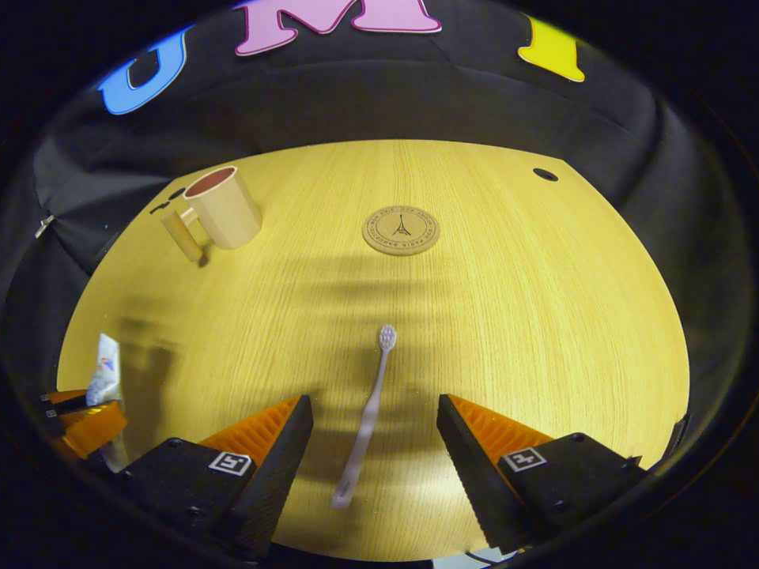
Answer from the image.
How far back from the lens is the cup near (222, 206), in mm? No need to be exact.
254

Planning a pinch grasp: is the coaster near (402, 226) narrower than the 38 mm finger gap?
nope

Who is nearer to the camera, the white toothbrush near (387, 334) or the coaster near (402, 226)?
white toothbrush

